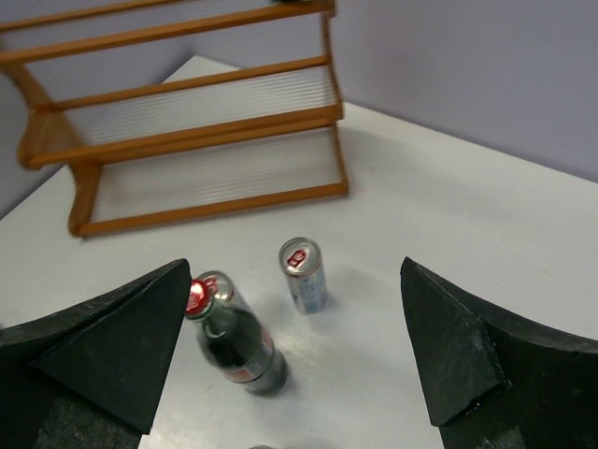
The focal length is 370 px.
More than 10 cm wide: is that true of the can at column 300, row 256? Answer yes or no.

No.

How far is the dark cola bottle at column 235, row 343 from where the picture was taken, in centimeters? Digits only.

32.7

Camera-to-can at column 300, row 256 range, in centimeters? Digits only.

44.2

